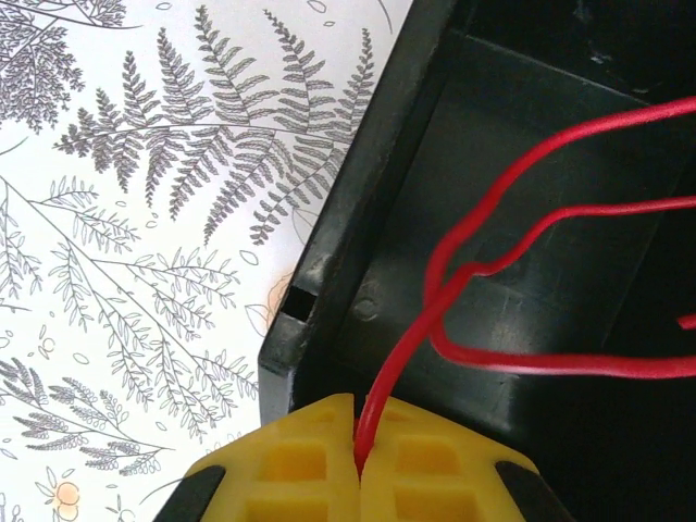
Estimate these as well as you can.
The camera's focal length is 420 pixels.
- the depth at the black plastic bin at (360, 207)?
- ~9.7 cm
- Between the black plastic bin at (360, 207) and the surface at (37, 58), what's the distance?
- ~18.7 cm
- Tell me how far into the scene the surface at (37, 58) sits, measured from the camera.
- ~18.9 cm
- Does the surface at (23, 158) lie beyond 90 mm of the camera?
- yep
